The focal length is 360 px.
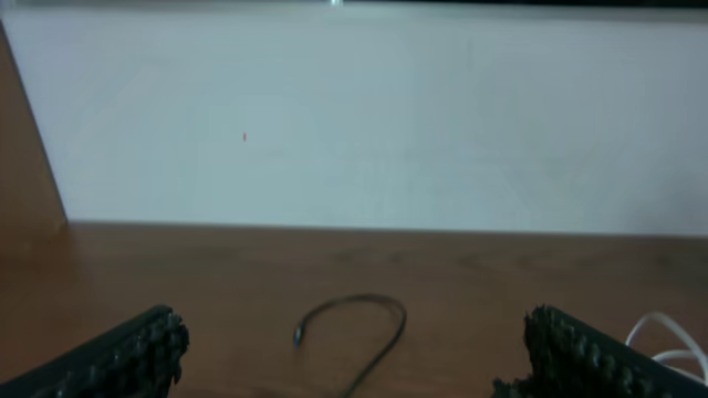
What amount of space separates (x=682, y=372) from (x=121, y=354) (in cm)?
53.0

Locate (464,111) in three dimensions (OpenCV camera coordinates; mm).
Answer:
(175, -144, 586)

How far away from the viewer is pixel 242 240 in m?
0.61

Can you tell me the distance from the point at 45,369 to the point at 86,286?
538 mm

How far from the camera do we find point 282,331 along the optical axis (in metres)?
0.42

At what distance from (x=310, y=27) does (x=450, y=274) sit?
0.43 metres

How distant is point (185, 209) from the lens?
65.6cm

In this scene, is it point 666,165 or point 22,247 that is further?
point 666,165

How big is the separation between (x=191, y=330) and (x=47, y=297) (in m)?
0.22

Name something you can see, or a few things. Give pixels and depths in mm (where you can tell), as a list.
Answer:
- hooked black cable (366,297)
- white wall (354,122): 594 mm

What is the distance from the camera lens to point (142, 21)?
1.774 feet

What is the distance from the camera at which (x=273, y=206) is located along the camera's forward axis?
0.65 metres

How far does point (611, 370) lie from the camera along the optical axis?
66 millimetres

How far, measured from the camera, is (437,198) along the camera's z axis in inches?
25.41

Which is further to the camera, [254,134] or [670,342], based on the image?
[254,134]

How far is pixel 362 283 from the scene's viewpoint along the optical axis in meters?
0.51

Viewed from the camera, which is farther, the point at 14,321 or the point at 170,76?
the point at 170,76

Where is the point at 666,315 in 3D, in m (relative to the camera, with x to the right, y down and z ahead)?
(0.409, 0.154, 0.469)
